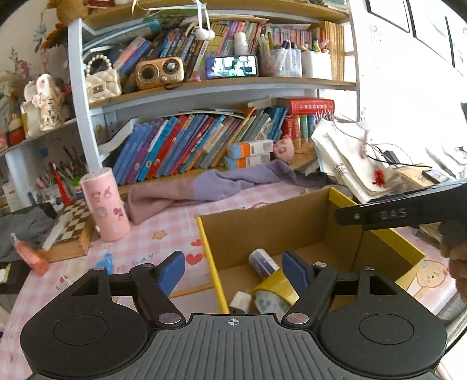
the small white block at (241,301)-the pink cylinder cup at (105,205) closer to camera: small white block
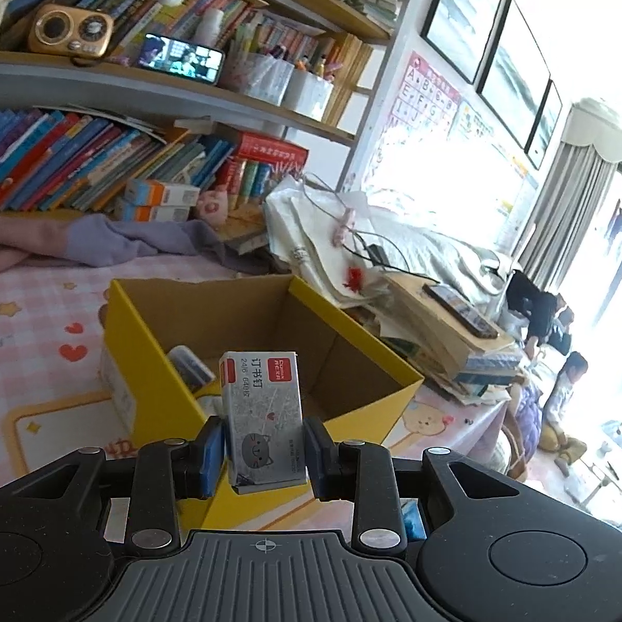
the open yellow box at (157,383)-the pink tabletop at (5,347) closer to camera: open yellow box
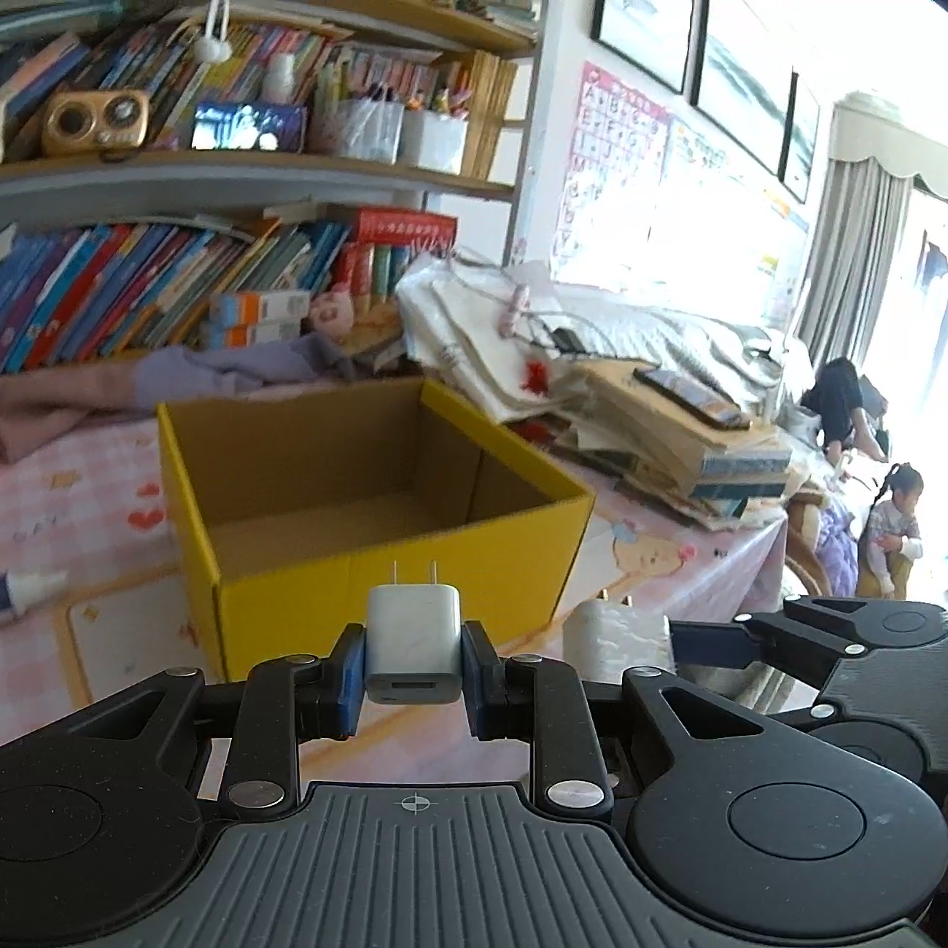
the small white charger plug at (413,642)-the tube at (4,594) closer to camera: small white charger plug
